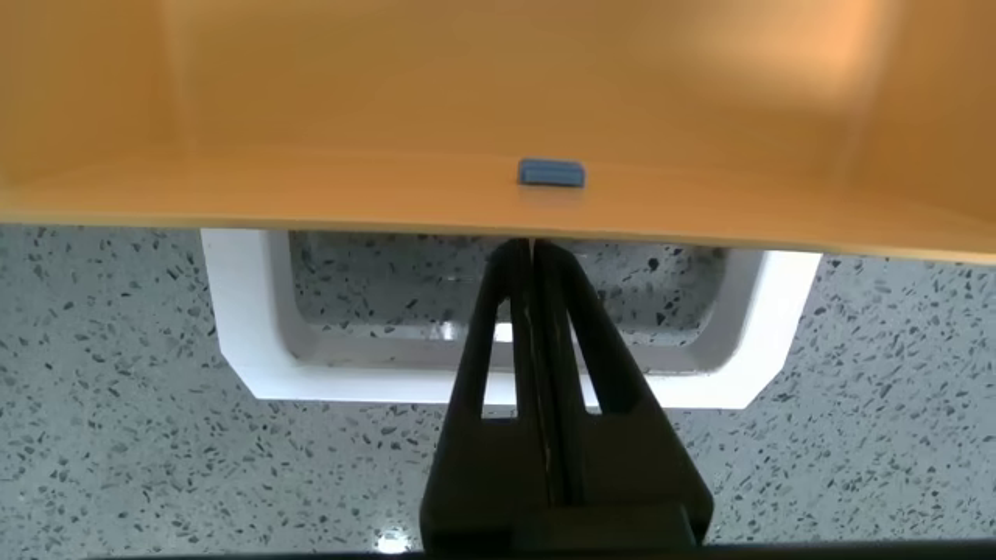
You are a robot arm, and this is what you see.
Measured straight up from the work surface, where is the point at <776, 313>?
3.4 cm
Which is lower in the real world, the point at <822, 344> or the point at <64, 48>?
the point at <822, 344>
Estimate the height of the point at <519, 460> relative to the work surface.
8.9 cm
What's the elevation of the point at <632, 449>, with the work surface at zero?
8.9 cm
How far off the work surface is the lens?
14.6 cm
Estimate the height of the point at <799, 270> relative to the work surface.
3.6 cm
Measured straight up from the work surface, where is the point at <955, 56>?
2.6 cm
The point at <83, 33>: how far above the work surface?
3.2 cm
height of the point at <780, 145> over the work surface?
0.0 cm
